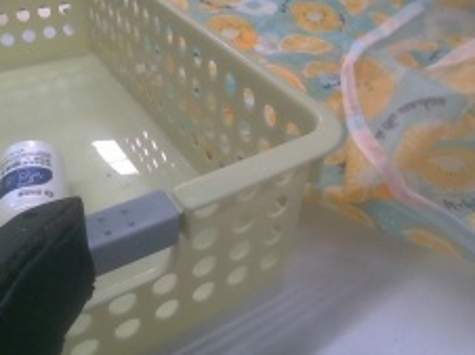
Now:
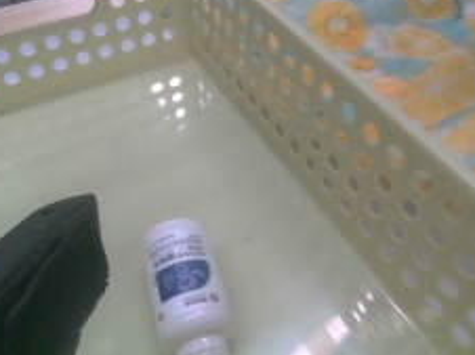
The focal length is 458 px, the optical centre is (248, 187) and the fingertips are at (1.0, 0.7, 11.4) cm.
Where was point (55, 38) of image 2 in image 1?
out of view
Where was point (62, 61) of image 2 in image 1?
out of view
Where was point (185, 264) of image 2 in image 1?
[28, 169]
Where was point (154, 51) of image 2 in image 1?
[55, 44]
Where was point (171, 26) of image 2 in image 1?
[70, 22]
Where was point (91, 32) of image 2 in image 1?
out of view
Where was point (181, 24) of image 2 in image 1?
[80, 21]
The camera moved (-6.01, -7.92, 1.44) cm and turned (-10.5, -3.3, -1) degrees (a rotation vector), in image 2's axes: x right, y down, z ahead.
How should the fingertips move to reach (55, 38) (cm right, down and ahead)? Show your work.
Match in image 1: out of view, so can't triangulate
Estimated depth ≈ 27.9 cm
Right of the camera = (x − centre x) × depth / focal length = (55 − 248) × 27.9 / 458 = -11.8 cm
Down from the camera = (y − centre y) × depth / focal length = (38 − 187) × 27.9 / 458 = -9.1 cm
Offset = (right, down, depth) − fingertips = (-11.8, -9.1, 27.9) − (1.0, 0.7, 11.4) = (-12.8, -9.8, 16.5) cm
Would closing now pinch that exact spot? no
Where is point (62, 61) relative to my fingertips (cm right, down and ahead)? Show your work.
Match in image 1: out of view, so can't triangulate
Estimated depth ≈ 28.9 cm
Right of the camera ≈ -11.9 cm
Down from the camera ≈ -8.0 cm
Offset = (right, down, depth) − fingertips = (-11.9, -8.0, 28.9) − (1.0, 0.7, 11.4) = (-12.9, -8.7, 17.5) cm
Would closing now pinch that exact spot? no
